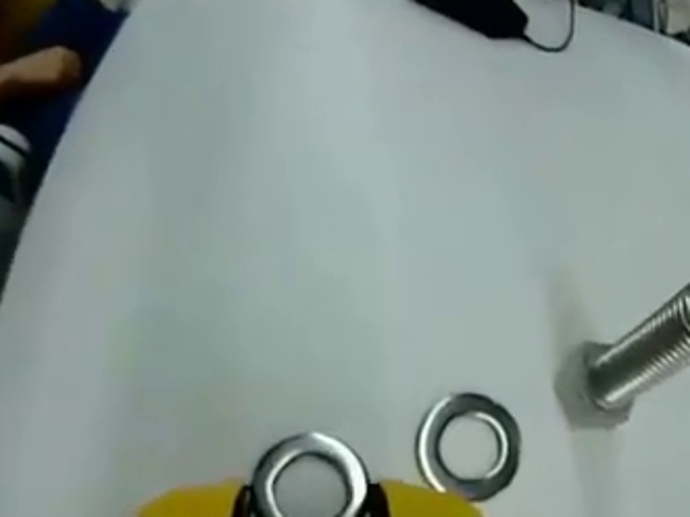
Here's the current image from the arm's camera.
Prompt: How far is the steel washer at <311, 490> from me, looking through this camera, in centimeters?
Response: 12cm.

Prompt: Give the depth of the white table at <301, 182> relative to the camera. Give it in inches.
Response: 7in.

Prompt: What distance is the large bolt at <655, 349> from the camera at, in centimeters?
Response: 10cm.

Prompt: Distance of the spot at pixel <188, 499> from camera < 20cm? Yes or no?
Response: Yes.

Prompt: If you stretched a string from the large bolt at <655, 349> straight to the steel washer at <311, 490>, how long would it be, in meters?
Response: 0.11m.

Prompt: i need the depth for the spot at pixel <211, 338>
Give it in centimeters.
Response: 15cm.

